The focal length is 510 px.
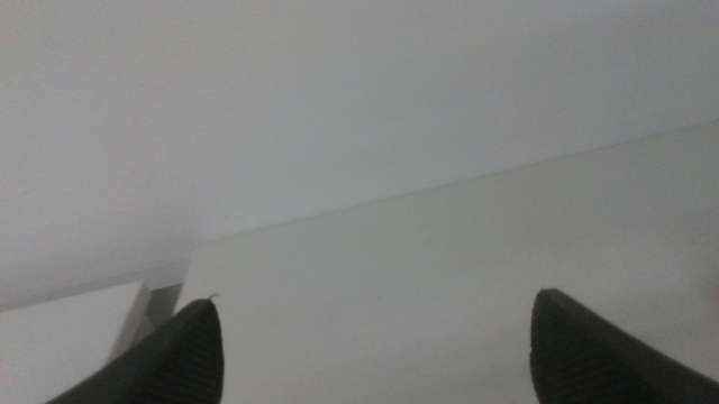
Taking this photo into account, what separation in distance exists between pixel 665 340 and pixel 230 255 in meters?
0.483

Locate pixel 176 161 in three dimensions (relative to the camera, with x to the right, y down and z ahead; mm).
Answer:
(-229, -52, 642)

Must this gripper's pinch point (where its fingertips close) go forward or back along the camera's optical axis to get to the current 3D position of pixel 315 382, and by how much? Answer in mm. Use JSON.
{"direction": "forward", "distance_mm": 329}

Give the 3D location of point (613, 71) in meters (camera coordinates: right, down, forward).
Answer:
(0.328, -0.169, 0.659)

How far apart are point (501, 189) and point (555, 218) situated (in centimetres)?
9.2

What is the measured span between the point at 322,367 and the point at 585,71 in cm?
49.3

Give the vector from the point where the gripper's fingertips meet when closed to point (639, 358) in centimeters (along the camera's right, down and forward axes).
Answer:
(4.2, -0.5, -3.5)

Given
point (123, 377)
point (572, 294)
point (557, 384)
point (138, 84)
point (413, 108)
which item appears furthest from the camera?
point (413, 108)

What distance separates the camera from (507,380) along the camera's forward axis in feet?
1.337

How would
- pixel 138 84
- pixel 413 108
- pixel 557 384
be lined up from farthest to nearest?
pixel 413 108, pixel 138 84, pixel 557 384

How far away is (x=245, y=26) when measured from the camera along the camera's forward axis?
0.579 metres

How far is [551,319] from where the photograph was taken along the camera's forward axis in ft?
0.348

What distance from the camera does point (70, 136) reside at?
613 mm

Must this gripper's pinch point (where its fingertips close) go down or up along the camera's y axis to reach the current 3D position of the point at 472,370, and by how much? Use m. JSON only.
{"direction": "down", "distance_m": 0.109}

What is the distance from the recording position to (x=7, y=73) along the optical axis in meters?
0.574

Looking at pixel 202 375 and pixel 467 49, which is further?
pixel 467 49

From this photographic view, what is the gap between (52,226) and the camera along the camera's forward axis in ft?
2.174

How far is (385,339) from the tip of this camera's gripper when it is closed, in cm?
36.9

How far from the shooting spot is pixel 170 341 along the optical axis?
95mm

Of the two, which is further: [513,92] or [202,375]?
[513,92]

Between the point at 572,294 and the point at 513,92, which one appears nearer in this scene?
the point at 572,294

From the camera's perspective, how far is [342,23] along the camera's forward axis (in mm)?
590

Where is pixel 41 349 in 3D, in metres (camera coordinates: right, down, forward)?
(-0.352, 0.163, 0.565)

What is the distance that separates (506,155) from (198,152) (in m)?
0.406

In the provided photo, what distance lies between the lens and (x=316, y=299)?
54.7cm

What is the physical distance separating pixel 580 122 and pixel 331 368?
1.544 ft

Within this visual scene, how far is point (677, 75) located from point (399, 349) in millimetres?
531
